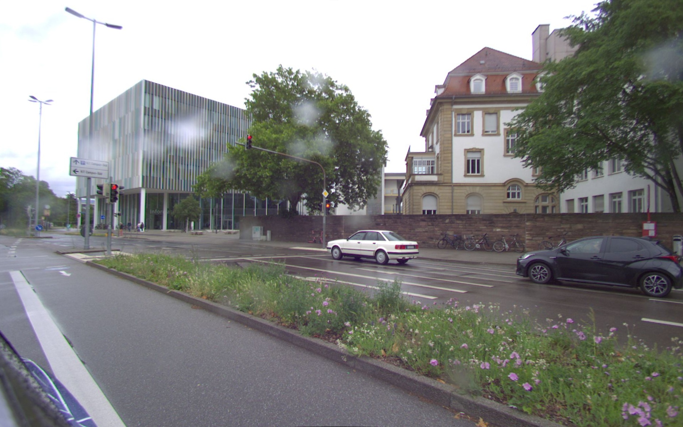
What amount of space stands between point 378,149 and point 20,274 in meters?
26.1

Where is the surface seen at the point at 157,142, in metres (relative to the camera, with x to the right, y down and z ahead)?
(-34.62, -13.13, 68.57)

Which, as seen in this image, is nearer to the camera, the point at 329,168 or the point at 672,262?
the point at 672,262

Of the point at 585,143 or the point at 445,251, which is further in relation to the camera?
the point at 445,251

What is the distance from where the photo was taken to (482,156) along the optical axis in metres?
38.0

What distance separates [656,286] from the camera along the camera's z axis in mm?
8580

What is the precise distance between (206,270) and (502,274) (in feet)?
33.5

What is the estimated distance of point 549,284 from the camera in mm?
10271

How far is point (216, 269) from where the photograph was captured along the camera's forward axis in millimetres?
9764

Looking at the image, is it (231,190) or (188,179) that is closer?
(231,190)

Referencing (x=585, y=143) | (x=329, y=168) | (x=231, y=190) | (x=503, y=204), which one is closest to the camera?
(x=585, y=143)

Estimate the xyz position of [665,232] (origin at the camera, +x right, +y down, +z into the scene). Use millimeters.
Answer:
(15974, 940, 17209)

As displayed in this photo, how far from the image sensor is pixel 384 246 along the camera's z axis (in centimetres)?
1445

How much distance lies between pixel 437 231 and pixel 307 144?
11246 mm

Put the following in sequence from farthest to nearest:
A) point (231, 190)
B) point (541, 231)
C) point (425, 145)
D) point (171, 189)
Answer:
point (171, 189), point (425, 145), point (231, 190), point (541, 231)

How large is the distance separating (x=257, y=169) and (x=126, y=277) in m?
24.5

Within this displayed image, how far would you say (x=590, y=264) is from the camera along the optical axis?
9.52m

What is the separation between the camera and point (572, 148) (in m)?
16.4

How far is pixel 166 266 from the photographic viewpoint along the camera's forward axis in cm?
997

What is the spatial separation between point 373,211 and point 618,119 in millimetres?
49521

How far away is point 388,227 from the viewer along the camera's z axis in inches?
1024

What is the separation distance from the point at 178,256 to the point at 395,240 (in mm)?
8038

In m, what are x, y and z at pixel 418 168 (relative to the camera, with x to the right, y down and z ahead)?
(10.15, -5.30, 43.73)
